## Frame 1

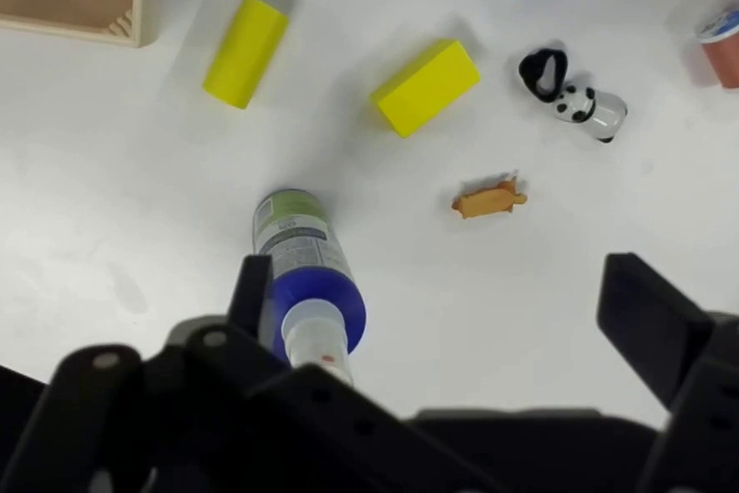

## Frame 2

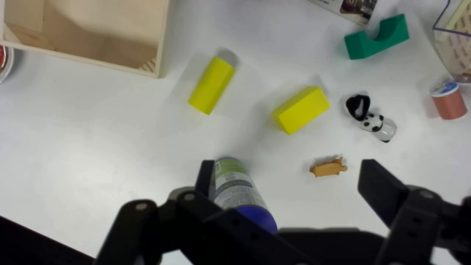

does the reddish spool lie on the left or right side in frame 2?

right

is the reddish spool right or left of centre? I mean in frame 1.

right

